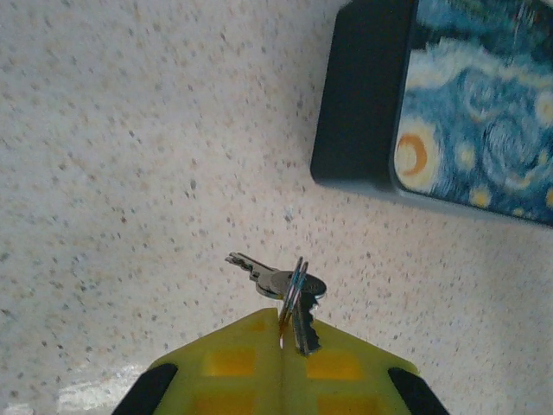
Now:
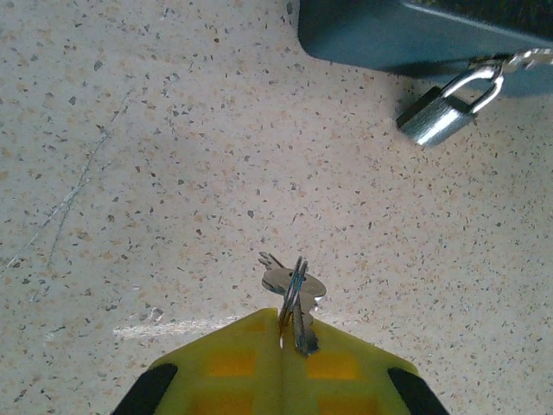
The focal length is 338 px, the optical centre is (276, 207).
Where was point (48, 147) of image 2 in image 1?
out of view
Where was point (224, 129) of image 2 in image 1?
[131, 296]
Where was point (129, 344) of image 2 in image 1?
out of view
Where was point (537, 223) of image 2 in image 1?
[430, 330]
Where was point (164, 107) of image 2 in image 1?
[72, 285]
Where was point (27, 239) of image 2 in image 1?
out of view
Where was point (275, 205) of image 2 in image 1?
hidden
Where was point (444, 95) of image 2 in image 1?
moved
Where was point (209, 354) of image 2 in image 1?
on the gripper
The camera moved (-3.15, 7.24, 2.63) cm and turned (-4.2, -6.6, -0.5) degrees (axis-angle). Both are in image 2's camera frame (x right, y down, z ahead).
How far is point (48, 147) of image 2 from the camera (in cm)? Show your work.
In image 1: out of view, so can't triangulate
Depth ≈ 14.4 cm
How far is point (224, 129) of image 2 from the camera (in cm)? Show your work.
In image 1: (131, 296)
Lens distortion: small
With the camera's turn undone = (131, 296) rotated by (4.2, 6.6, 0.5) degrees = (176, 266)
Disparity in y = 266 - 129 = 137 px
Pixels from centre = 266 - 207 = 59 px
Depth = (focal length * move down - pixels from centre * move ahead) / disparity = (338 * 7.24 - 59 * 2.63) / 137 = (2447.12 - 155.17) / 137 = 2291.95 / 137 = 16.7 cm
